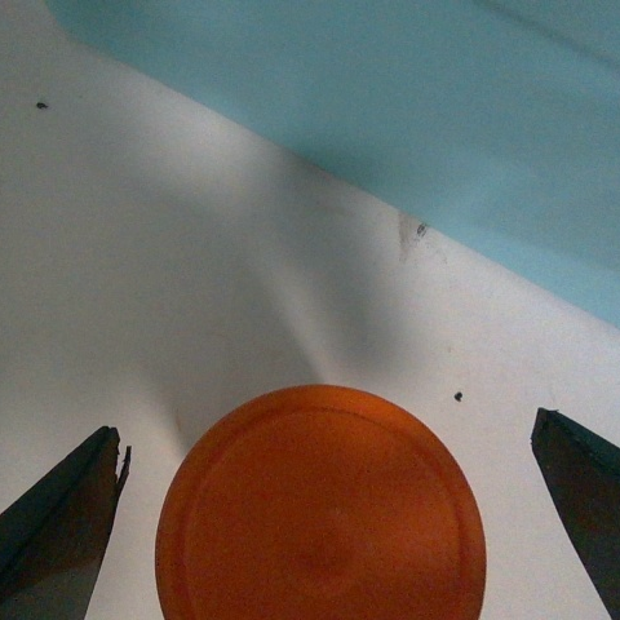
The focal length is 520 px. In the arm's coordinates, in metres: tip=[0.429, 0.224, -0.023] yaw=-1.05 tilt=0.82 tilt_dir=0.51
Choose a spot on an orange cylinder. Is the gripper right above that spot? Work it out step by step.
Orange cylinder: pixel (322, 512)
Spot straight below the gripper: (304, 431)
Offset right in the image ≈ 0.000 m
Offset up in the image ≈ -0.014 m
Image right, in the arm's axes = (cos(yaw), sin(yaw)) = (cos(-1.05), sin(-1.05)) = (0.498, -0.867)
Image up, in the arm's axes = (-sin(yaw), cos(yaw)) = (0.867, 0.498)
Move = offset right × image right + offset up × image up = 0.000 × (0.498, -0.867) + (-0.014) × (0.867, 0.498) = (-0.012, -0.007) m
Goal = tip + move = (0.429, 0.224) + (-0.012, -0.007) = (0.417, 0.217) m
Distance to move = √((-0.012)² + (-0.007)²) = 0.014 m
Lined up (within 0.02 m)? 0.014 < 0.02, so yes
